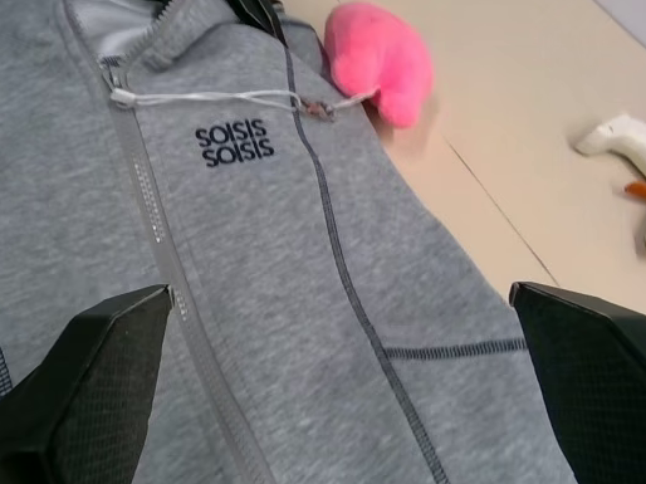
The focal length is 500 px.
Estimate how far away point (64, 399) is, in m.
0.061
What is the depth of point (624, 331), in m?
0.071
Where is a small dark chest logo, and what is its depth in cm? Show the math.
Location: (238, 141)
Opposite edges: (201, 148), (268, 136)
Apparent span = sqrt((268 - 201)^2 + (148 - 136)^2) = 68 px
Real span ≈ 4.1 cm
Depth = focal length * real span / apparent span = 500 * 4.1 / 68 = 30.1 cm
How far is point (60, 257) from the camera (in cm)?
22.7
